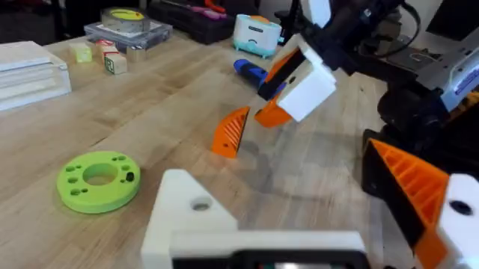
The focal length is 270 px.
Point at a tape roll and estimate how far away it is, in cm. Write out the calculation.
Position in the image: (123, 19)
Endpoints: (102, 20), (148, 20)
Apparent size = 148 - 102 = 46 px
Physical size ≈ 10.7 cm
Depth = focal length * physical size / apparent size = 270 * 10.7 / 46 = 62.8 cm
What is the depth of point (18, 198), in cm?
29.8
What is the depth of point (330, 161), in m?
0.475
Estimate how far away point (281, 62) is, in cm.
38.5
